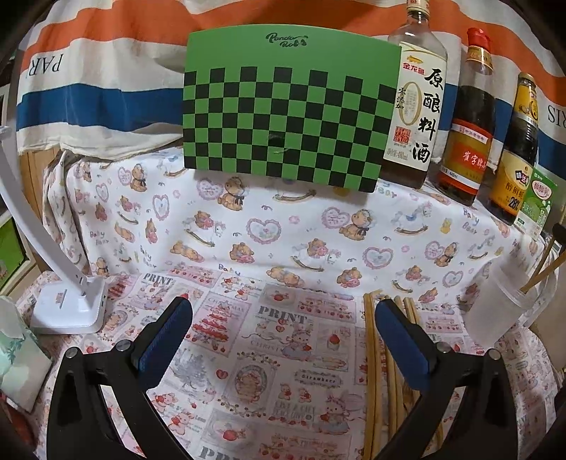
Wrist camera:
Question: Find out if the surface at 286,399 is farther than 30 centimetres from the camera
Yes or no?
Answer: No.

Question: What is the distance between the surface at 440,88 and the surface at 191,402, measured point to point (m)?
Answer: Around 0.38 metres.

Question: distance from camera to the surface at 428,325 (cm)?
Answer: Around 22 centimetres.

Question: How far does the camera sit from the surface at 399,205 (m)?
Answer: Around 0.19 metres.

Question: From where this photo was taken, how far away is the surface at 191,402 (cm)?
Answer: Around 13 centimetres.

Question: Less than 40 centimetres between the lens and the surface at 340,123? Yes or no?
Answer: Yes.

